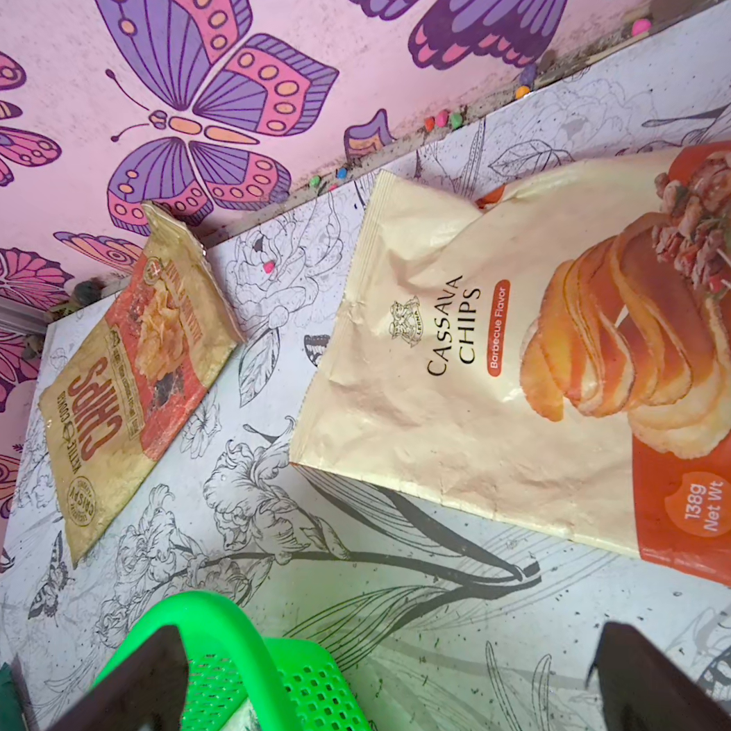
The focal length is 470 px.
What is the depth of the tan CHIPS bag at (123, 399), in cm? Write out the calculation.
Real size ≈ 28.2 cm
Edges: (62, 512), (204, 253)
Apparent size = √((204 − 62)² + (512 − 253)²) = 295 px
Distance from the camera = focal length × real size ÷ apparent size = 470 × 28.2 ÷ 295 = 44.9 cm
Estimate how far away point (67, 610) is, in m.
0.46
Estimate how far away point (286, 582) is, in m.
0.33
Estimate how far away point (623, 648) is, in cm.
8.8
